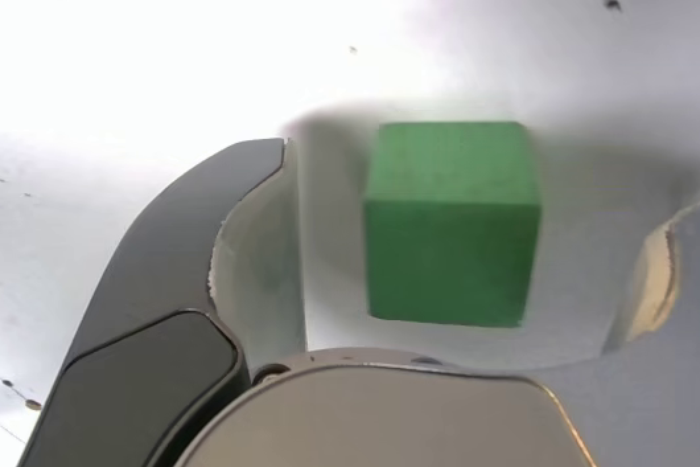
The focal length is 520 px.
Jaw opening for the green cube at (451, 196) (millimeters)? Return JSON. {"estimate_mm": 36}
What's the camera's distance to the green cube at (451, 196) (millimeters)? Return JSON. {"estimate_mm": 112}
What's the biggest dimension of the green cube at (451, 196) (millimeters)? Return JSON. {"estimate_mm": 53}
